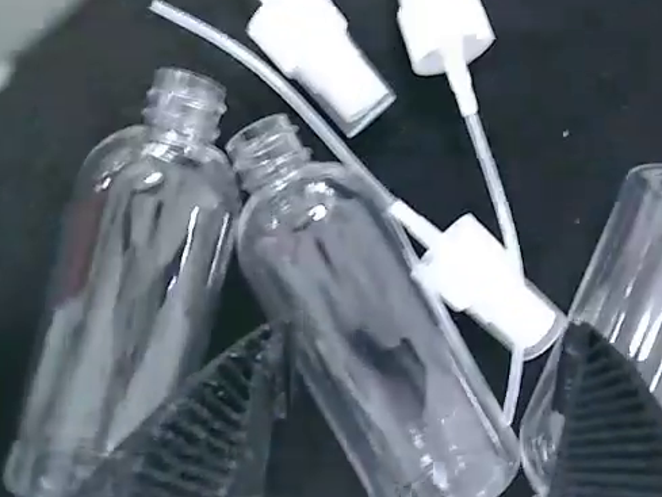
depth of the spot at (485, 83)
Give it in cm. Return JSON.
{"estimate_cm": 18.7}
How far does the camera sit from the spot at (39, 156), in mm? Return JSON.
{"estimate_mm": 186}
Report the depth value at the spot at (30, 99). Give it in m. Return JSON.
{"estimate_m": 0.187}
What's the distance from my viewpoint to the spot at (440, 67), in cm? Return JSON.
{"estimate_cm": 17.9}
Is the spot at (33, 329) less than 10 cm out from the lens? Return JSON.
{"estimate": false}
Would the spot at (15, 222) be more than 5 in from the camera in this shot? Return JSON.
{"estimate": true}
